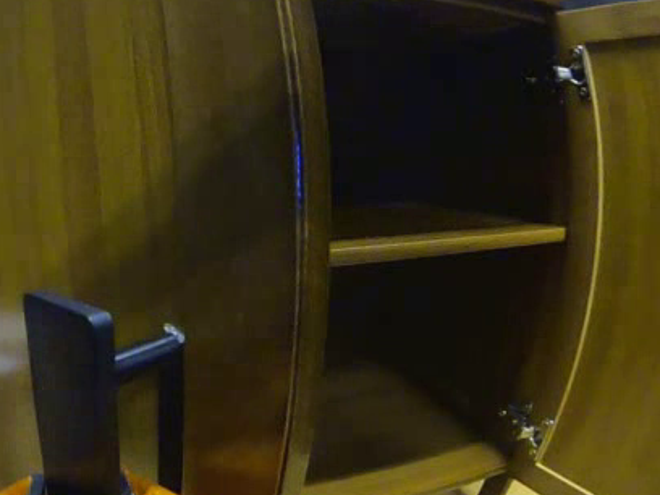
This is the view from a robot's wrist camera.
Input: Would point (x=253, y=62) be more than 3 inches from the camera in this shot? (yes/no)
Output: yes
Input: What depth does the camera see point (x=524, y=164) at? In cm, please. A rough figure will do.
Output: Roughly 51 centimeters from the viewpoint.
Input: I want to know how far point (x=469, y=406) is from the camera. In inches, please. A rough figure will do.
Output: 25 inches from the camera.
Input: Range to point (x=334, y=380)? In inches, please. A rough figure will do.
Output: That's 30 inches.
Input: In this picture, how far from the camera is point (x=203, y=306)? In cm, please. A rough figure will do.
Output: Estimated at 14 centimeters.
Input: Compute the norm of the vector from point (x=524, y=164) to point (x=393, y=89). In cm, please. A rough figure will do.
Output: About 23 centimeters apart.
